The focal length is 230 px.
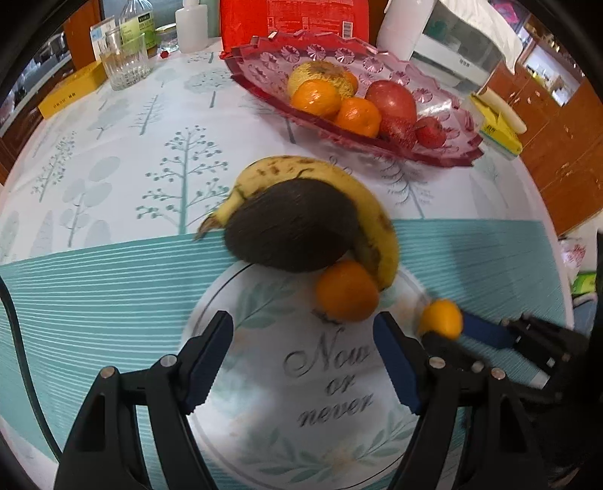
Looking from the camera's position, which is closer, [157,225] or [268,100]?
[268,100]

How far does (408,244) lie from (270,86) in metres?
0.204

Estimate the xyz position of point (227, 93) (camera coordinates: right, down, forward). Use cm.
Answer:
(-9.0, -20.0, 22.5)

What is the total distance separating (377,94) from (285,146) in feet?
0.345

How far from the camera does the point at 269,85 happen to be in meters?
0.190

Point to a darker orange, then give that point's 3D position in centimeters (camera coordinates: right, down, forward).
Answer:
(347, 290), at (2.6, 2.0, 12.6)

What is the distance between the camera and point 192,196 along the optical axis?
0.168m

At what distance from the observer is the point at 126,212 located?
0.154m

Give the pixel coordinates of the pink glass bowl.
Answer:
(445,150)

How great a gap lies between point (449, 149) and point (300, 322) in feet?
0.687

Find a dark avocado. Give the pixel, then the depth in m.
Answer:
(292, 225), 0.120 m

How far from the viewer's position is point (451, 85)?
0.335 metres

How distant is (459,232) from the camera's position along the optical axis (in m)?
0.201

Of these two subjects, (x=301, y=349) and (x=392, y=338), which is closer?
(x=392, y=338)

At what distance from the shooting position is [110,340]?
0.118 meters

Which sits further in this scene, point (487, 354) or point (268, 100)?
point (487, 354)

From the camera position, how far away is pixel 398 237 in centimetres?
18.4

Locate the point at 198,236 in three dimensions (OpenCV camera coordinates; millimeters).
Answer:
(-74, -14, 156)

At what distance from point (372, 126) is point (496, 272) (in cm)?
20.8

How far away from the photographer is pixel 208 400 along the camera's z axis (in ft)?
0.395

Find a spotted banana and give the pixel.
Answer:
[323, 177]
